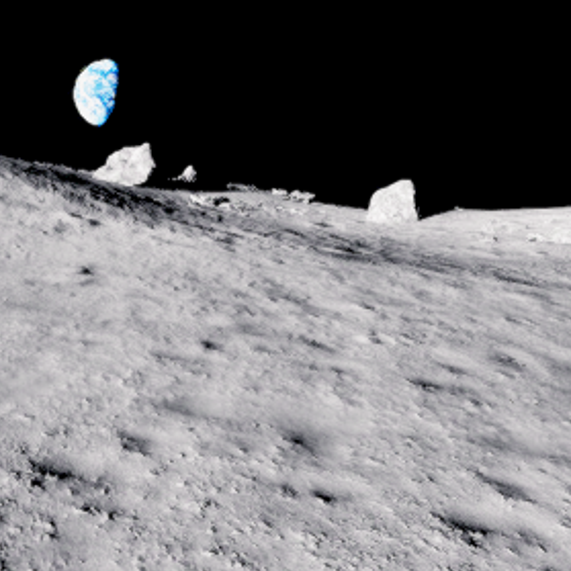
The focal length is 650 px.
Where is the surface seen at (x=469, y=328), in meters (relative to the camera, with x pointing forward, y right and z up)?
(13.65, 3.80, -0.96)

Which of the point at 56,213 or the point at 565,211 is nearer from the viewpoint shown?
the point at 56,213

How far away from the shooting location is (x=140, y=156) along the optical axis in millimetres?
39286

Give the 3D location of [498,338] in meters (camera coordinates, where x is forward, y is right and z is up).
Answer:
(13.00, 4.20, -1.11)

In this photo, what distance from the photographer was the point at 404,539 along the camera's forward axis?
5.60m

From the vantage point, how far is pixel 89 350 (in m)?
10.3

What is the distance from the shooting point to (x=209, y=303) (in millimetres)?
14288

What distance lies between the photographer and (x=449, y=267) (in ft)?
74.0

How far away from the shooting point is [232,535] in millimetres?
5428

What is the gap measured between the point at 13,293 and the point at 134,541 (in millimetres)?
9622

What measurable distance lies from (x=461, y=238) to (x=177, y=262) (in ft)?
54.8

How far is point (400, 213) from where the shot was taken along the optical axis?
38318 mm

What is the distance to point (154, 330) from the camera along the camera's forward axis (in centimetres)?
1184

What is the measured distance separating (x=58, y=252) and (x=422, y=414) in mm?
13160

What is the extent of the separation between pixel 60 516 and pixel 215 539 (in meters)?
1.40

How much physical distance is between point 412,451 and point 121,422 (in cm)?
349

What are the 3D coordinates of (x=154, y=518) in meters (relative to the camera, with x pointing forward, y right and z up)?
(5.59, -1.18, -2.10)

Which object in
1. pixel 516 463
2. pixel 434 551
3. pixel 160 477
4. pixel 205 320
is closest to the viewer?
pixel 434 551

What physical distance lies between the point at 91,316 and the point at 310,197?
33.3 m

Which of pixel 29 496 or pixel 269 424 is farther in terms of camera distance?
pixel 269 424

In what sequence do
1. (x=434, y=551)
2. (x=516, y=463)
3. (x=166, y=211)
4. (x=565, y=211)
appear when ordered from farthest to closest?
(x=565, y=211)
(x=166, y=211)
(x=516, y=463)
(x=434, y=551)

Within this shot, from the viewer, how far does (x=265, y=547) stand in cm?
528
